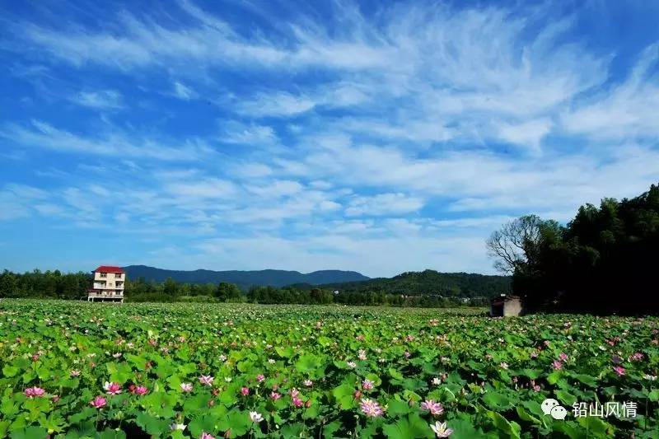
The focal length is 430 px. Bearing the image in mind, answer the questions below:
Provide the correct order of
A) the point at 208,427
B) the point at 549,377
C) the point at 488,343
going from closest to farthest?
1. the point at 208,427
2. the point at 549,377
3. the point at 488,343

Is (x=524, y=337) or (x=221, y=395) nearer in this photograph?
(x=221, y=395)

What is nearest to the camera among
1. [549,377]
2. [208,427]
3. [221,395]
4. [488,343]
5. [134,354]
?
[208,427]

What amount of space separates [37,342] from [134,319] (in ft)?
22.2

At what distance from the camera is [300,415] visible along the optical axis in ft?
12.2

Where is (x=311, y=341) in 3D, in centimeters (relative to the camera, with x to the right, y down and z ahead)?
(-42, 293, 1035)

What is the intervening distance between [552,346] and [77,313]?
17552 mm

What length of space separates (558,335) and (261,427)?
1033 centimetres

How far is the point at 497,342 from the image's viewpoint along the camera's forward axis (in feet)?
33.4

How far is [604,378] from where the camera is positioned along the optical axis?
206 inches

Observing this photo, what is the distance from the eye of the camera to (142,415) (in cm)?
326

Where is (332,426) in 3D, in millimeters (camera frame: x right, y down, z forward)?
(22, 1593, 3324)

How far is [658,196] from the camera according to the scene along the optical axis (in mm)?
37938

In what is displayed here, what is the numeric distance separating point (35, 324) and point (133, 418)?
35.2ft

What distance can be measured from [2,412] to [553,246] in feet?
150

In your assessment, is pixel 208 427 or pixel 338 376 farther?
pixel 338 376

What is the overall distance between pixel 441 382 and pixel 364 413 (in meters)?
2.06

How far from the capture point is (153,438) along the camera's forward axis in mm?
3027

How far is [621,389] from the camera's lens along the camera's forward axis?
480cm

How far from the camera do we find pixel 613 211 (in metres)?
40.0

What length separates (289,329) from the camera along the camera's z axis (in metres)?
12.4

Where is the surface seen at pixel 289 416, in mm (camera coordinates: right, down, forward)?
(-345, 1702, 3730)

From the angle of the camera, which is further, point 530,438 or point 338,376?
point 338,376
